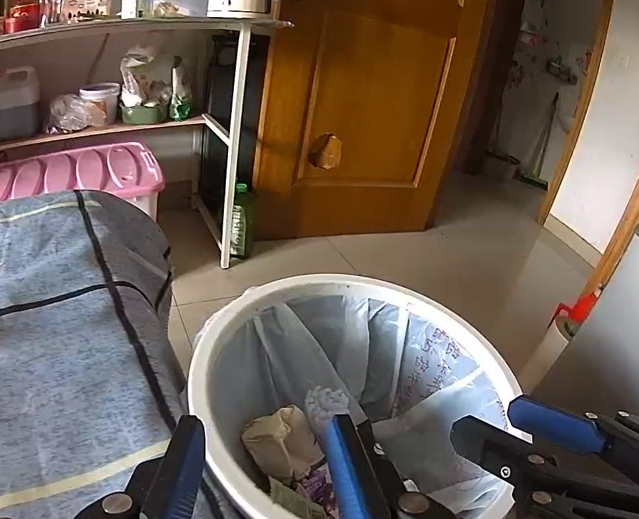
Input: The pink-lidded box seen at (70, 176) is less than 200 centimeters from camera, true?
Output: Yes.
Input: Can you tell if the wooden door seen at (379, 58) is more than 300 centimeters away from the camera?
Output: No.
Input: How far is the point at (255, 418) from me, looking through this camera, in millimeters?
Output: Its depth is about 311 millimeters.
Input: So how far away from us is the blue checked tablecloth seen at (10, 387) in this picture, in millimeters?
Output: It's 185 millimeters away.
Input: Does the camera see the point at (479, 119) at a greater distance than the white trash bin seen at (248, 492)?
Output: Yes.
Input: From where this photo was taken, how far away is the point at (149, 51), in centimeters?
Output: The depth is 91.3 centimeters.
